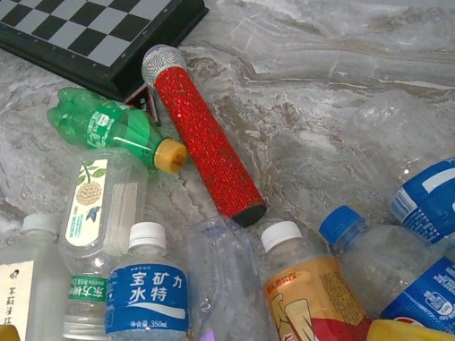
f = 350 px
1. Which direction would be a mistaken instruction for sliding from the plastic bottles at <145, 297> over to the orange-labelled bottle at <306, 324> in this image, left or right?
Left
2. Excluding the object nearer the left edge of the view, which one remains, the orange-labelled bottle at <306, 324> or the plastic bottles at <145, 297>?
The orange-labelled bottle
